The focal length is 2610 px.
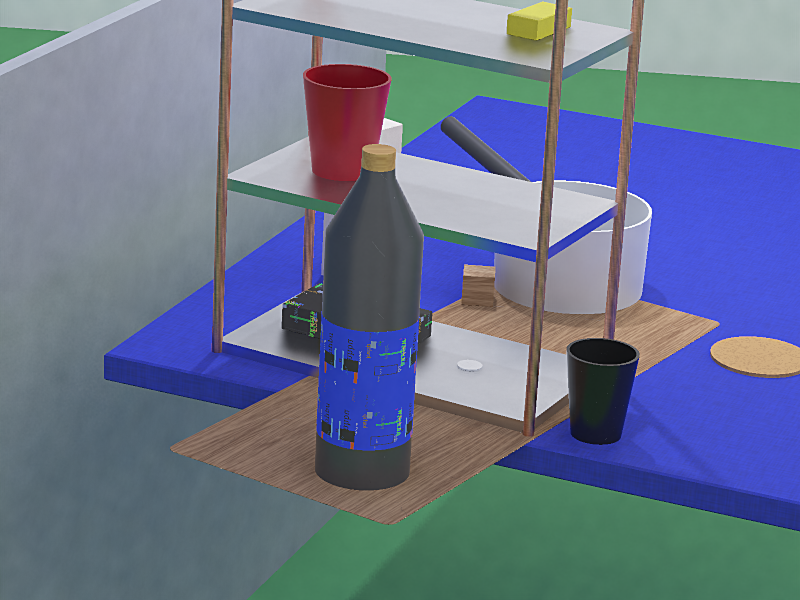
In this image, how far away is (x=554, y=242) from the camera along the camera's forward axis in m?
2.46

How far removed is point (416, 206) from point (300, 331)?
222mm

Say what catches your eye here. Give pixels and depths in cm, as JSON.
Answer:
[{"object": "bottle", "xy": [369, 332], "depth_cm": 231.4}, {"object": "cup", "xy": [599, 388], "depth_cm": 246.5}]

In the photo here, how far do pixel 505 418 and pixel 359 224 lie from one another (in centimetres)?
31.8

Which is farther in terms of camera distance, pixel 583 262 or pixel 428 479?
pixel 583 262

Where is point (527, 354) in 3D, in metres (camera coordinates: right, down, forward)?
(0.130, 0.056, 2.664)

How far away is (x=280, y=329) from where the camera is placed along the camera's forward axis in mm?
2692

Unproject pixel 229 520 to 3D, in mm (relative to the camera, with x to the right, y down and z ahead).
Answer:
(-222, 287, 3393)

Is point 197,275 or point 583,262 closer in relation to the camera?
point 583,262

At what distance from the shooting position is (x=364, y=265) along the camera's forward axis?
7.520 feet

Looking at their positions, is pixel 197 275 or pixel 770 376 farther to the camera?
pixel 197 275

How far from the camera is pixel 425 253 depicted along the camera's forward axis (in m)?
2.96

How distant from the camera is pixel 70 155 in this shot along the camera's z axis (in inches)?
109.99

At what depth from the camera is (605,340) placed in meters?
2.52

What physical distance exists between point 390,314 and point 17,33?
3.87 metres

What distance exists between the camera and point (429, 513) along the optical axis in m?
3.78

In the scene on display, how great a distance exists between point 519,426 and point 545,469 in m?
0.05

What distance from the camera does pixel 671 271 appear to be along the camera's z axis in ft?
9.69
